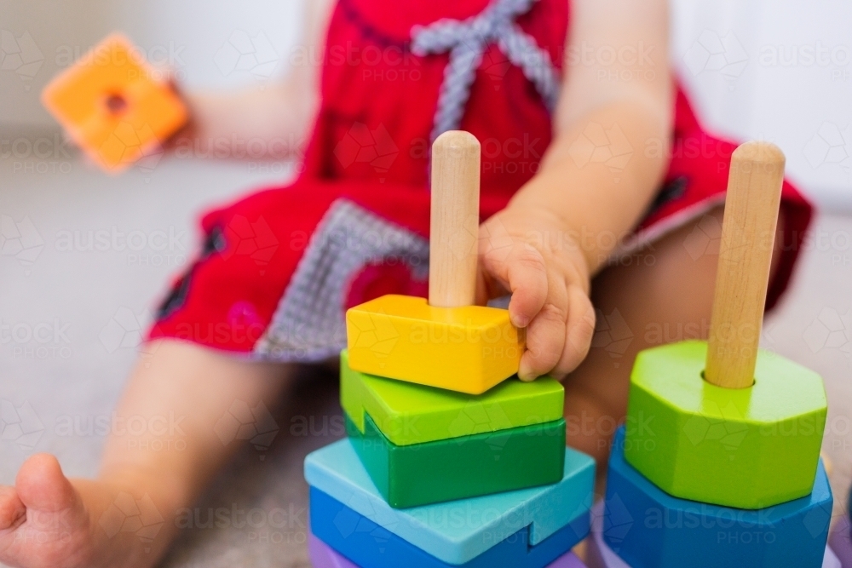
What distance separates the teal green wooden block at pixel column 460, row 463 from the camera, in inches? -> 11.1 in
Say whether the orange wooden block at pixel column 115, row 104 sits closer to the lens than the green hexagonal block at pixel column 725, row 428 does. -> No
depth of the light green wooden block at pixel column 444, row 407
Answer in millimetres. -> 278 mm
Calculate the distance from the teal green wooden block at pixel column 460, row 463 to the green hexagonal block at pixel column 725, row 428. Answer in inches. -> 2.4 in
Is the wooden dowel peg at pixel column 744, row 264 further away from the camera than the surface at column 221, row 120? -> No
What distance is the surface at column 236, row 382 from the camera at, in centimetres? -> 36.4 cm
